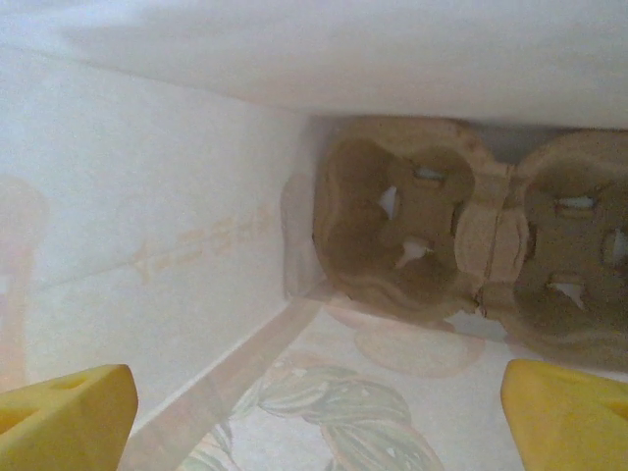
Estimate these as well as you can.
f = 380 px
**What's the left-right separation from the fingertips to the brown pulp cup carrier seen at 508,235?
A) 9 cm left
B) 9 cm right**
B

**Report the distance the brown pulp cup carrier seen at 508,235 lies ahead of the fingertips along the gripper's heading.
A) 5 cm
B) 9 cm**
B

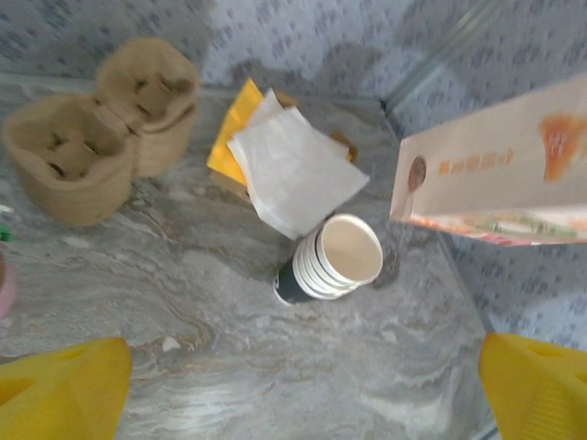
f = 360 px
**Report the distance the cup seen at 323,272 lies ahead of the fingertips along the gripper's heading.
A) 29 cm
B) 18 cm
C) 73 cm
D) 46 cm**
A

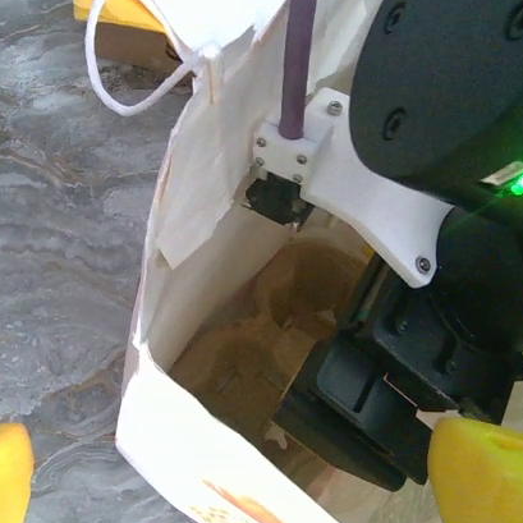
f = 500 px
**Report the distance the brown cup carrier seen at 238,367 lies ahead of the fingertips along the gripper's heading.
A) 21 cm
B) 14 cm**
A

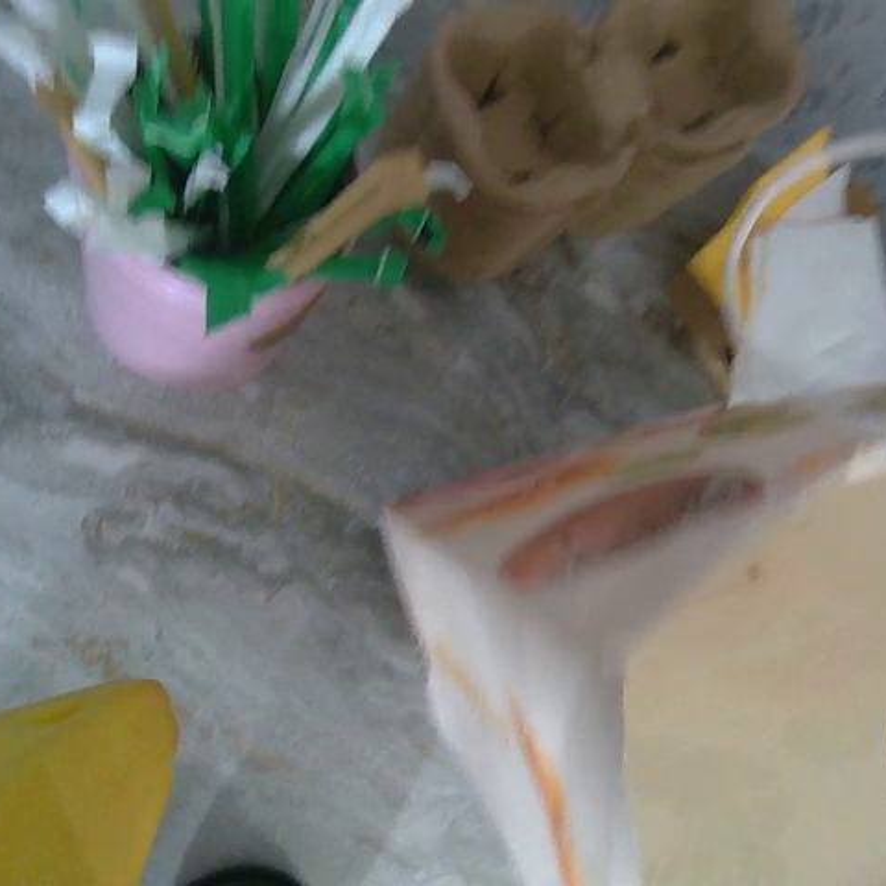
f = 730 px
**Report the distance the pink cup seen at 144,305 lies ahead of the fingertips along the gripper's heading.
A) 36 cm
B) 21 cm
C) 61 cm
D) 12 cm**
B

